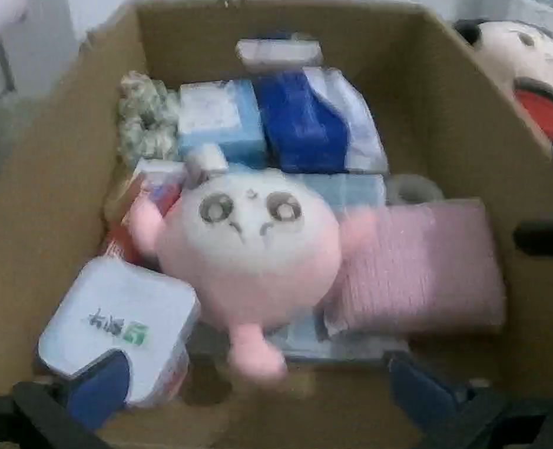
camera-to-pink round plush seen at (251, 255) distance - 21.8 cm
front-most of the cardboard box seen at (21, 206), the surface at (24, 42) - the cardboard box seen at (21, 206)
distance between the pink round plush seen at (251, 255) and the surface at (525, 270) - 16.0 cm
